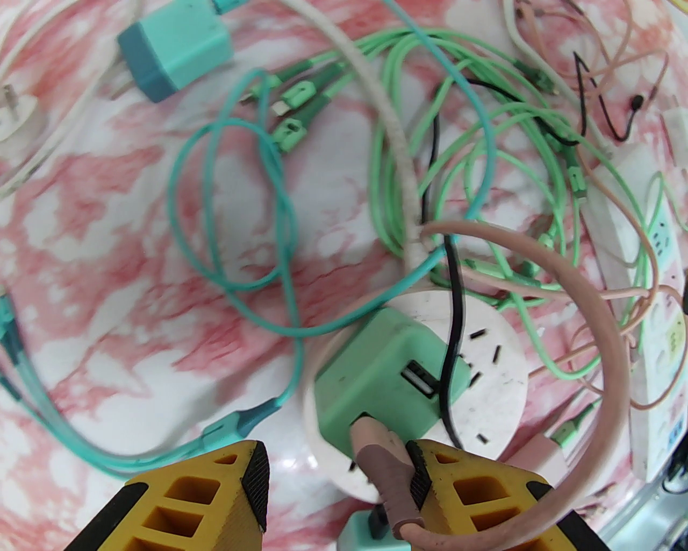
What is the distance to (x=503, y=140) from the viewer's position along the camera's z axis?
168 millimetres

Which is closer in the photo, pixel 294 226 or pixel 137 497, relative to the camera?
pixel 137 497

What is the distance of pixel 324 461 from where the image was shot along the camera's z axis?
13.6 centimetres

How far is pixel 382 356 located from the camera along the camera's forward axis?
0.096 metres

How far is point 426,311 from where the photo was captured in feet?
0.444

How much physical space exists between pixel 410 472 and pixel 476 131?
159 millimetres

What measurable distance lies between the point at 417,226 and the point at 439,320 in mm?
44

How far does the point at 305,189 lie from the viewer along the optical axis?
0.510 ft

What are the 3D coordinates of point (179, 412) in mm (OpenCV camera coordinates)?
(-73, 64, 153)

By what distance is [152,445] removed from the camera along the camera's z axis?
0.498ft

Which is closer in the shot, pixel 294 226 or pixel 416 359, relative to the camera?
pixel 416 359

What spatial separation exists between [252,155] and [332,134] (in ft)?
0.121

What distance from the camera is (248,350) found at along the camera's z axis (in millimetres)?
156

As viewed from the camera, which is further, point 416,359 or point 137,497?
point 416,359

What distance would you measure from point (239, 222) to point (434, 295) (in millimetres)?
86

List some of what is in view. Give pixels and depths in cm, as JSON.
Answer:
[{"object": "mint-green plug", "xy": [376, 382], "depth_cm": 9.6}, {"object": "round white socket", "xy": [494, 388], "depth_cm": 14.0}]

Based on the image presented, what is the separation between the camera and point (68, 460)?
14.4 centimetres

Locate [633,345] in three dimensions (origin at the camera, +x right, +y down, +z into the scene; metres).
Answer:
(0.201, 0.045, 0.173)
